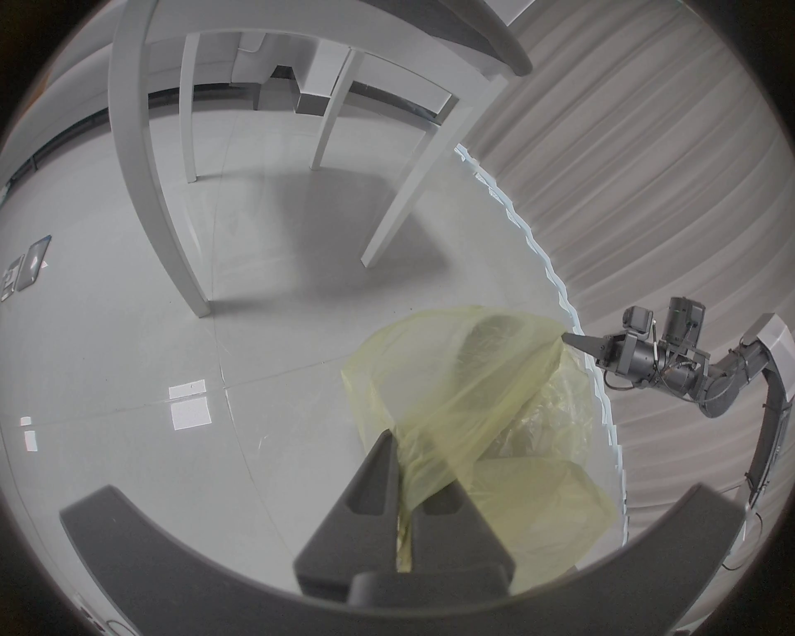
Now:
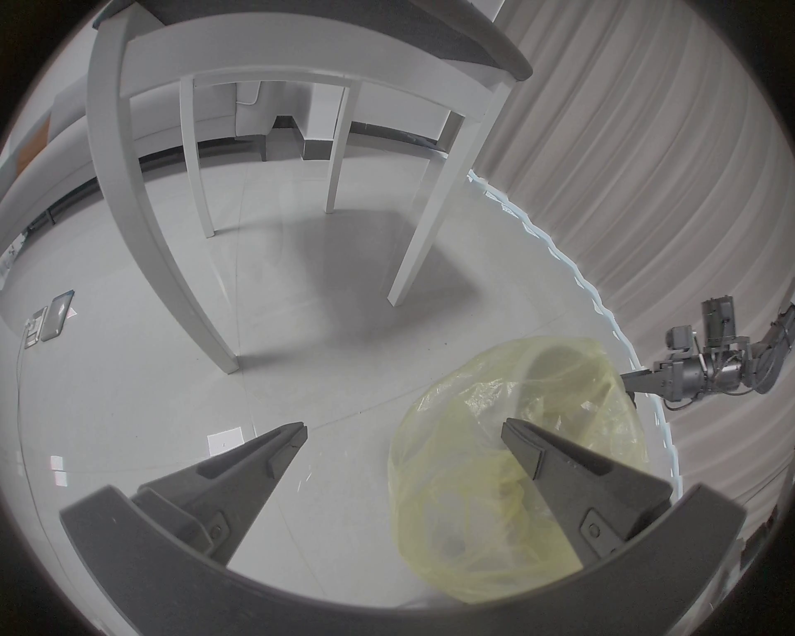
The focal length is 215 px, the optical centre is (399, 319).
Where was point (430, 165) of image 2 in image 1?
[425, 137]
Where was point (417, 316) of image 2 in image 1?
[387, 280]
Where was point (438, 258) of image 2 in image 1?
[414, 228]
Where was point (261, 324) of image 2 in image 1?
[235, 272]
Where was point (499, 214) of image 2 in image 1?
[484, 197]
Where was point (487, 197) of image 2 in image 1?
[476, 178]
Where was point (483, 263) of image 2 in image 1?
[459, 240]
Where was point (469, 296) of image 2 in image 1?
[439, 268]
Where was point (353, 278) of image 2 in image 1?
[329, 236]
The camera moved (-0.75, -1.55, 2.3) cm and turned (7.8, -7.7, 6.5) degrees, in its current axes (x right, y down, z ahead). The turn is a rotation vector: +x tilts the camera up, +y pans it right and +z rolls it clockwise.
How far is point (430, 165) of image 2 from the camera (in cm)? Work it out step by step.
Same point in image 1: (425, 137)
Lens distortion: too large to triangulate
Depth by eye ≈ 126.3 cm
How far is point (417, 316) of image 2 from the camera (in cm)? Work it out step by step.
Same point in image 1: (387, 280)
Lens distortion: small
Without the rotation = (387, 280) rotated by (-7.8, 7.7, -6.5) degrees = (413, 310)
Disparity in y = 310 - 316 = -6 px, too small to triangulate
Depth by eye ≈ 45.8 cm
